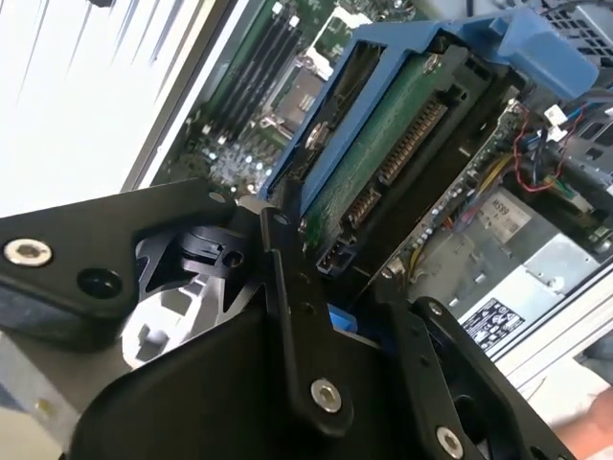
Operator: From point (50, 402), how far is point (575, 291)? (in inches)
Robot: 17.3 in
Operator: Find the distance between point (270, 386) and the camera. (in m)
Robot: 0.070 m
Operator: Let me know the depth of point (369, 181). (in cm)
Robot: 11.2 cm
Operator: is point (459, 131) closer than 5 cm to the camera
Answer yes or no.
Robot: no
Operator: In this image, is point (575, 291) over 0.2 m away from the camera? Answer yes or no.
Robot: yes
